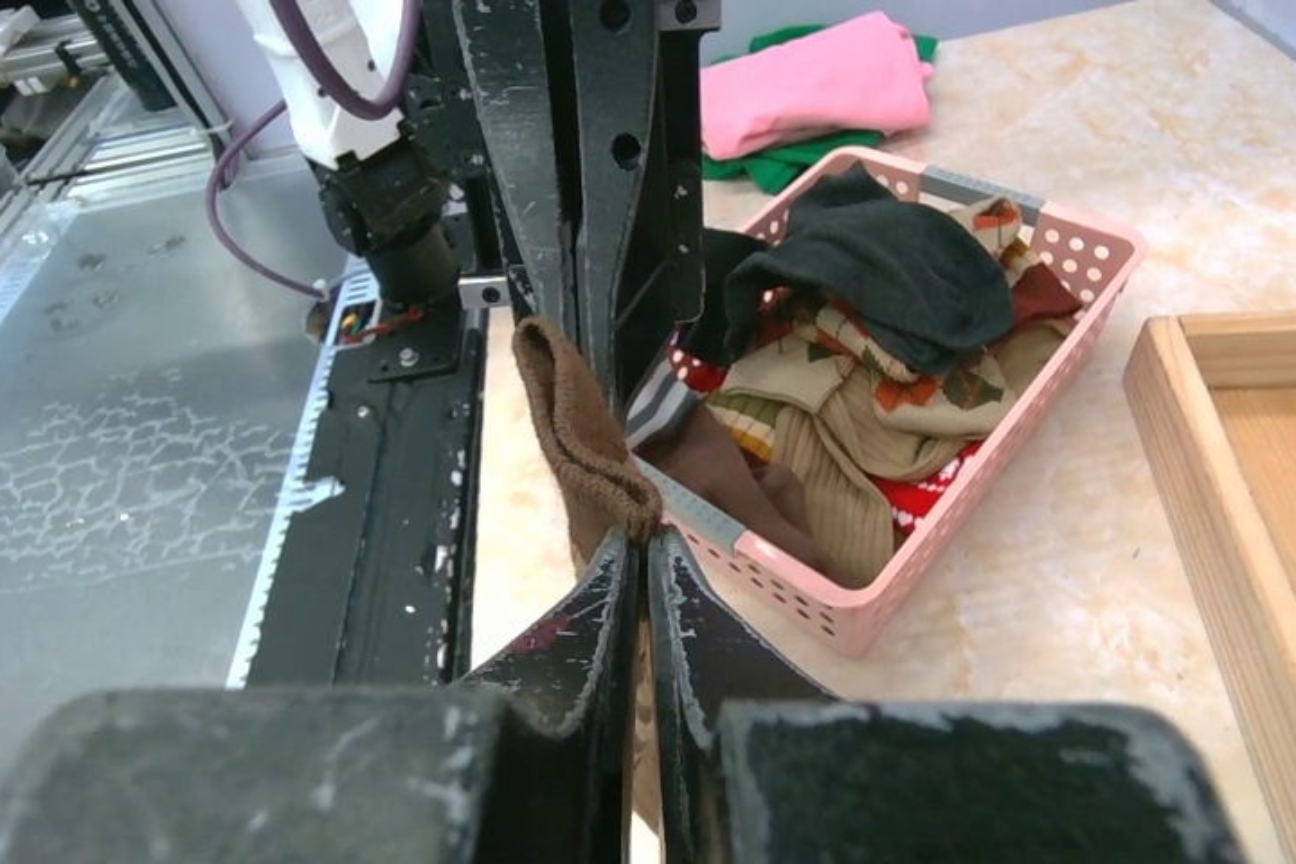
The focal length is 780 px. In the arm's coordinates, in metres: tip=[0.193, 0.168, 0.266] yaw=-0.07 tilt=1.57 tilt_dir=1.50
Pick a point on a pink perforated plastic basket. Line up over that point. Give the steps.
Pink perforated plastic basket: pixel (1089, 247)
Spot straight below the gripper: (734, 854)
Error right in the picture ≈ 0.230 m
Error up in the picture ≈ 0.295 m
Picture right, in the arm's axes = (cos(yaw), sin(yaw)) = (cos(-0.07), sin(-0.07)) = (0.998, -0.070)
Picture up, in the arm's axes = (-sin(yaw), cos(yaw)) = (0.070, 0.998)
Move = error right · picture right + error up · picture up = 0.230 · (0.998, -0.070) + 0.295 · (0.070, 0.998) = (0.250, 0.278) m
New position = tip + move = (0.193, 0.168) + (0.250, 0.278) = (0.443, 0.446) m
Distance to move = √(0.250² + 0.278²) = 0.374 m
Lined up to begin with (within 0.02 m)? 0.374 ≥ 0.02, so no
